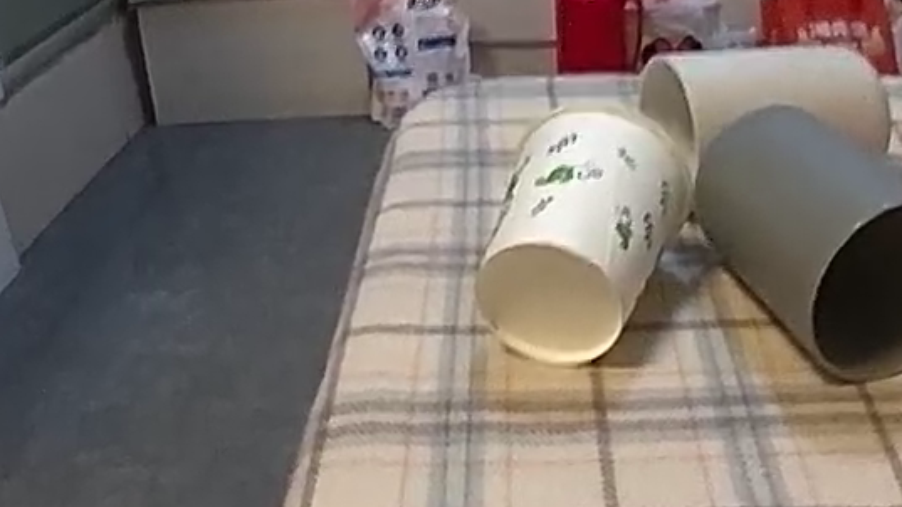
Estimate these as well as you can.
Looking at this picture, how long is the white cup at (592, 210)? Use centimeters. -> Approximately 10 cm.
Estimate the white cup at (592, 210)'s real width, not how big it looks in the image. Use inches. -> About 2 in, judging by the image.
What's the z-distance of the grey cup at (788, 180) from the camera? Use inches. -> Roughly 14 in from the viewpoint.
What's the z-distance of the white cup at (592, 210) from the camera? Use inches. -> 14 in, roughly.
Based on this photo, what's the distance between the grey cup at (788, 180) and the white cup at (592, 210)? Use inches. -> It comes to 3 in.
